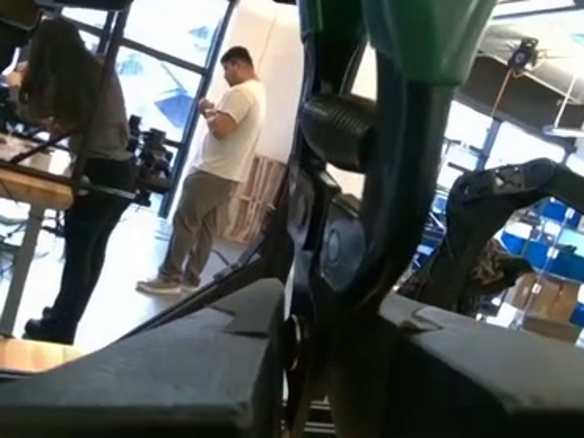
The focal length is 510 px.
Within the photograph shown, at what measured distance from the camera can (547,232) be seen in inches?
225.14

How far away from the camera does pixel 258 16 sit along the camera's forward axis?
466.2cm

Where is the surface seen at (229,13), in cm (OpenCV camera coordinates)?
(-57.8, -186.3, 456.8)

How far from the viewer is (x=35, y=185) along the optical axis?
1.61 meters

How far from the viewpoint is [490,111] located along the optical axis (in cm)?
559.6

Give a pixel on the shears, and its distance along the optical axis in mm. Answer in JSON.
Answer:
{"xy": [348, 243], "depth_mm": 79}

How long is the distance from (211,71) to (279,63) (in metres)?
0.65

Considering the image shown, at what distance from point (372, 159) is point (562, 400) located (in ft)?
0.12

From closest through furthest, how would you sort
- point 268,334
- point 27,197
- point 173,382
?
point 173,382 → point 268,334 → point 27,197

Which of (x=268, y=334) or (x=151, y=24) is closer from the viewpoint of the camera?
(x=268, y=334)

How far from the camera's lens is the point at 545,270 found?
576.2cm

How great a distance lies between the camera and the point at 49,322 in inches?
78.63

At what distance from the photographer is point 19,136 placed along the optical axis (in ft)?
6.27

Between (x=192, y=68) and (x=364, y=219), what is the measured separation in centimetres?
476.9

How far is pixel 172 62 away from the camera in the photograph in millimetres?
4482

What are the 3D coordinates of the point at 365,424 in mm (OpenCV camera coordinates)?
(11, 30, 76)

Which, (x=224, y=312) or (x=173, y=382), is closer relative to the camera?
(x=173, y=382)

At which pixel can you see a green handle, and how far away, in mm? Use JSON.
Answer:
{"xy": [403, 7], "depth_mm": 62}

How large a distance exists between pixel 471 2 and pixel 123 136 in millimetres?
1955
